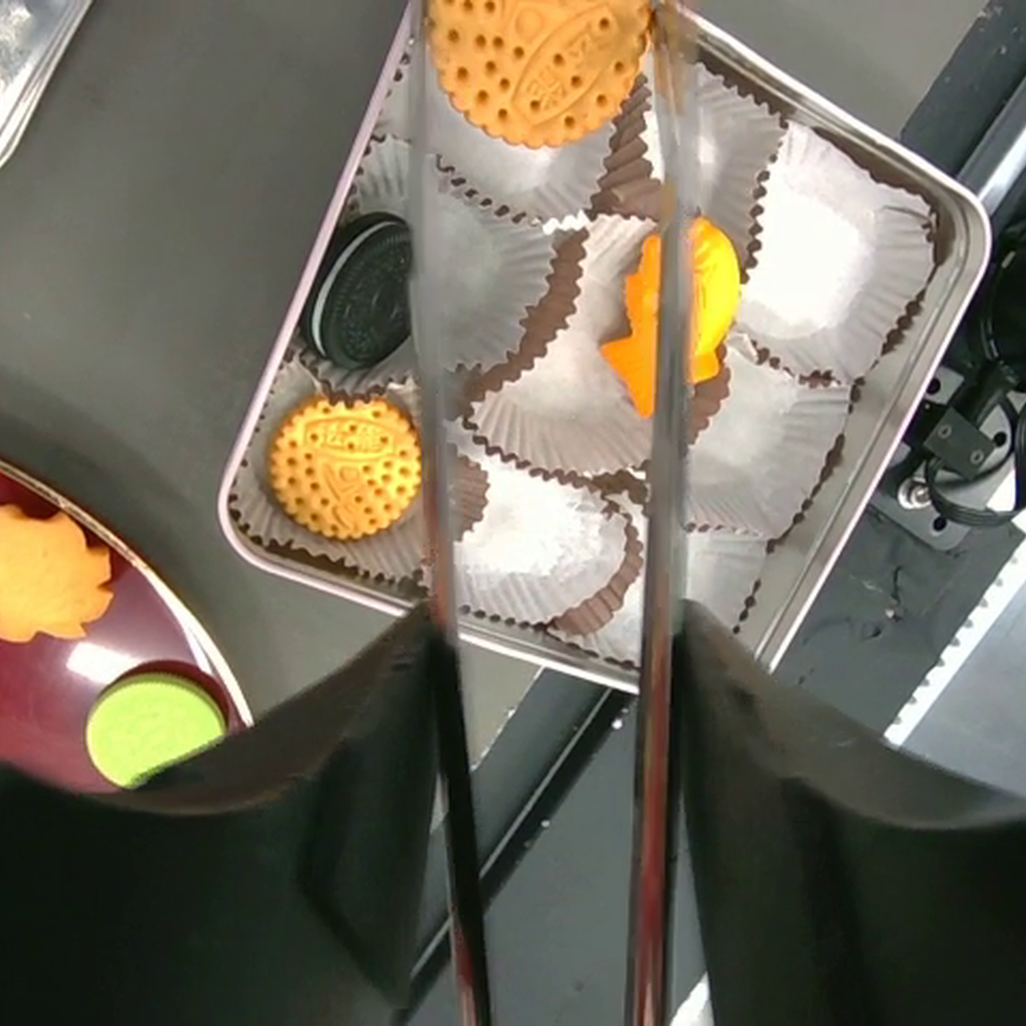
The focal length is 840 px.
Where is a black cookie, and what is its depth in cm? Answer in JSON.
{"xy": [353, 321], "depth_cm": 23.7}
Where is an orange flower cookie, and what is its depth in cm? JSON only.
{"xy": [35, 576], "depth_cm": 25.4}
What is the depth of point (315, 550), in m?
0.256
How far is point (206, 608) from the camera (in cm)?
28.9
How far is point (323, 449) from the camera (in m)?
0.262
